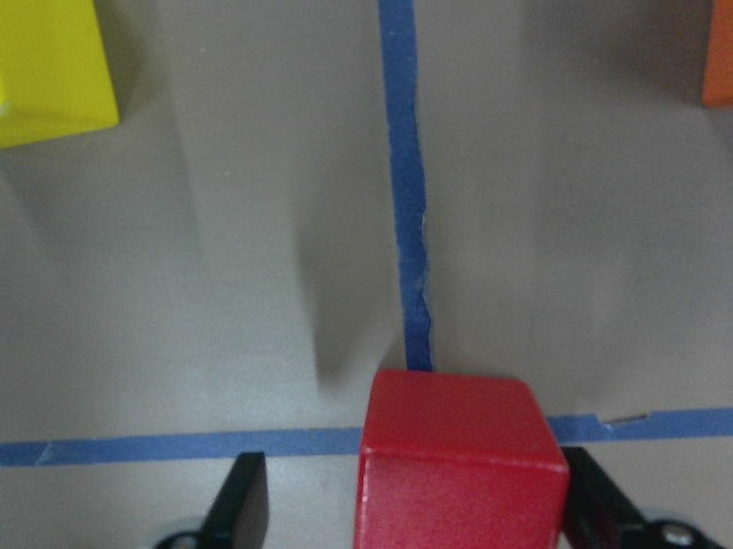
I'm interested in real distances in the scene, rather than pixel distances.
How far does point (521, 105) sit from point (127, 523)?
0.198 meters

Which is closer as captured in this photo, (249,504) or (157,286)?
(249,504)

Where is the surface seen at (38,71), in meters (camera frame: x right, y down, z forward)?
(-0.080, -0.048, 0.125)

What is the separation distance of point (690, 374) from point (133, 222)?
0.182 meters

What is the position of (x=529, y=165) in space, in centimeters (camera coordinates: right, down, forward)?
(4.6, -3.1, 15.5)

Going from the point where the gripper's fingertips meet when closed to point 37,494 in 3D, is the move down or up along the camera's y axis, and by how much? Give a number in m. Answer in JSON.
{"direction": "down", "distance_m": 0.023}

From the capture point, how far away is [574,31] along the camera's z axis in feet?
0.482

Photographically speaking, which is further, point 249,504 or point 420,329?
point 420,329

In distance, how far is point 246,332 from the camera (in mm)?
174

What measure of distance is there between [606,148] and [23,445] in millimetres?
222

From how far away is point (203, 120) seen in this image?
161 millimetres

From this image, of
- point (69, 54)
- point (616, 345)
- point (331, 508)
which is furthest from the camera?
point (616, 345)

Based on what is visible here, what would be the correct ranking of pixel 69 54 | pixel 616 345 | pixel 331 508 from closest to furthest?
pixel 331 508
pixel 69 54
pixel 616 345

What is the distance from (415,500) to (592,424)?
74 millimetres

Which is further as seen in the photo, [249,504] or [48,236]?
[48,236]

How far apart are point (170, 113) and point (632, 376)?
165 millimetres

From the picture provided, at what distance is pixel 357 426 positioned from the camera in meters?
0.178

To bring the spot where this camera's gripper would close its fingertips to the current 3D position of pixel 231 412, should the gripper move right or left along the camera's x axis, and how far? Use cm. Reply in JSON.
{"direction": "left", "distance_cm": 5.9}

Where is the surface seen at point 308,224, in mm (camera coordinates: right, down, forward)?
(-20, -14, 165)

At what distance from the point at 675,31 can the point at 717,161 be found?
38 mm

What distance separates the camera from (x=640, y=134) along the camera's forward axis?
151 mm

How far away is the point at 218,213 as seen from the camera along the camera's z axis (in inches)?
6.57

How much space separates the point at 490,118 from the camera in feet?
0.504

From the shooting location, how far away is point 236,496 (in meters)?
0.119

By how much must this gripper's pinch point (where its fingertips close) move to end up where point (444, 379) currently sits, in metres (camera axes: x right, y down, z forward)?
(0.012, -0.026, 0.006)

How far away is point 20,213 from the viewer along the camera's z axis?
0.567 ft

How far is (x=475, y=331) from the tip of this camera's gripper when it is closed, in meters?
0.047
